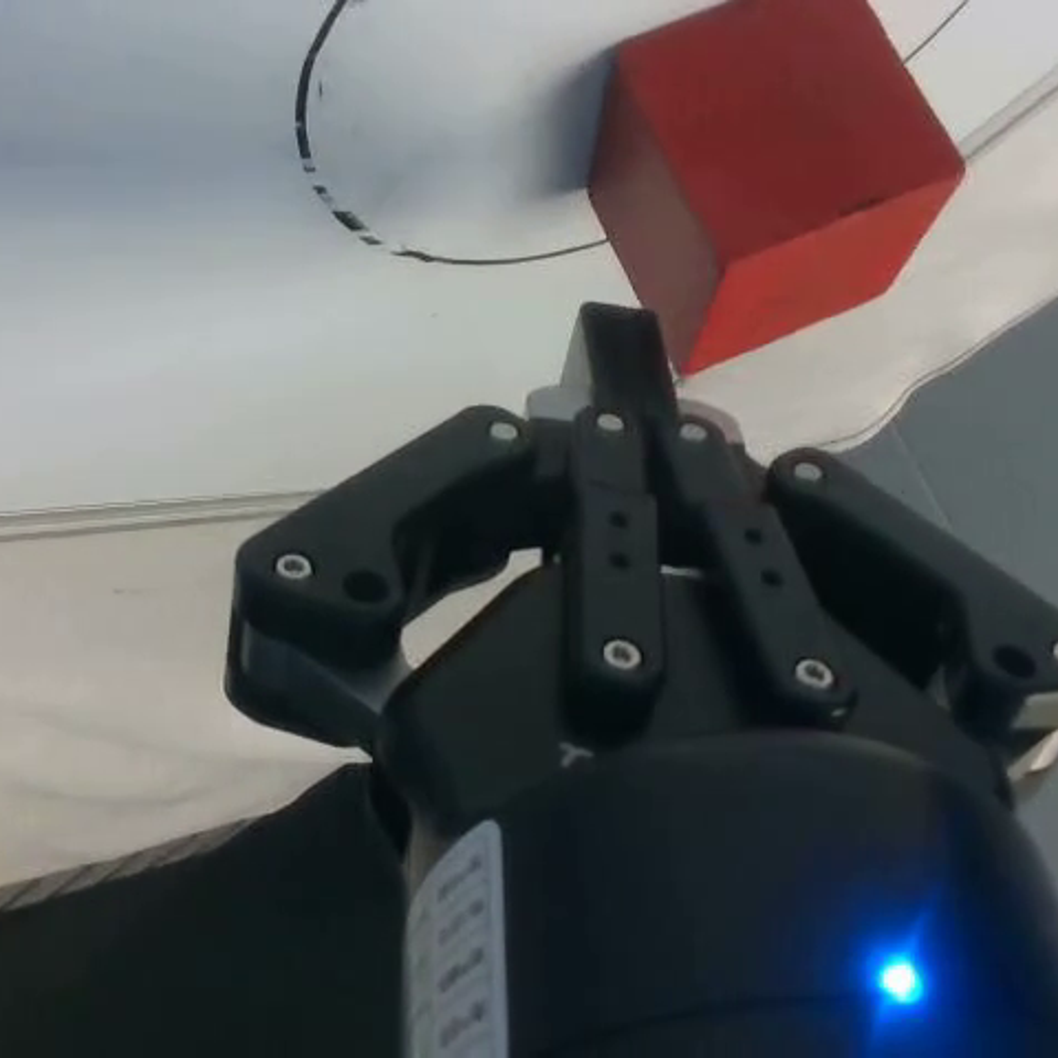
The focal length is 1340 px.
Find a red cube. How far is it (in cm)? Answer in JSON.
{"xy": [774, 170], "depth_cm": 24.0}
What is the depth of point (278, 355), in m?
0.32
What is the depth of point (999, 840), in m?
0.12
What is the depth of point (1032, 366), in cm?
106.6
